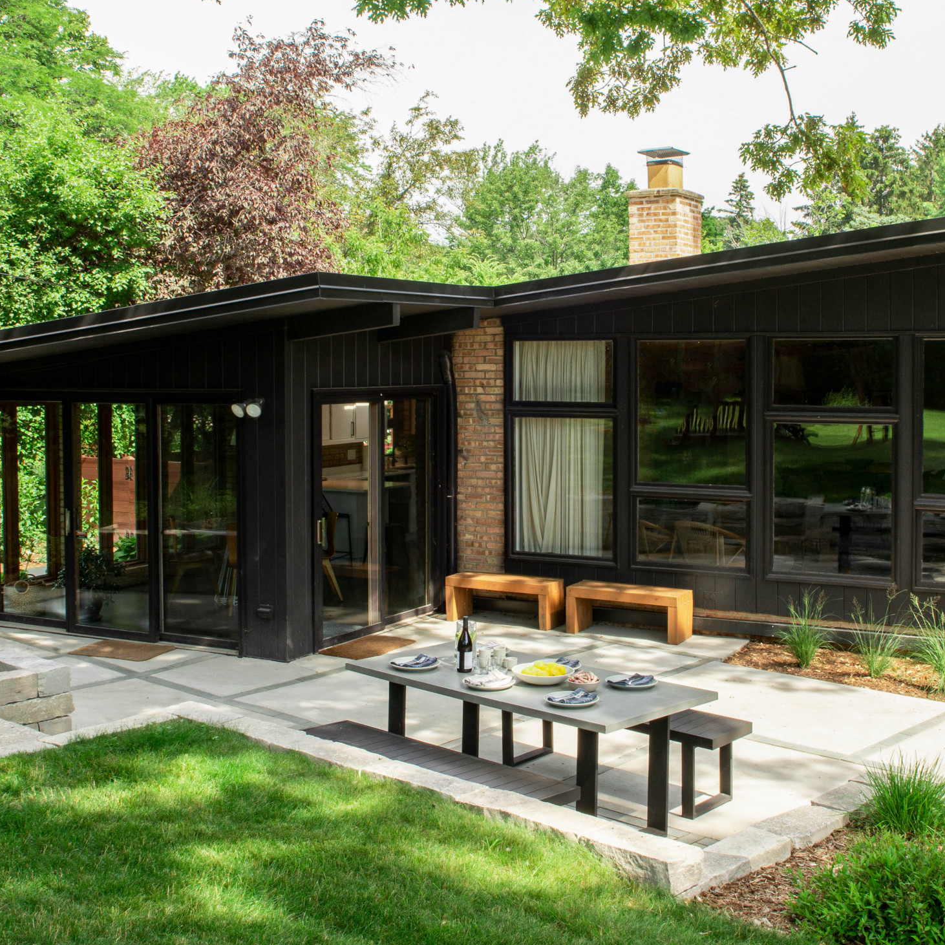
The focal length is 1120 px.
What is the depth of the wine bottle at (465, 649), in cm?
552.3
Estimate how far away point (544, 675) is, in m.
5.199
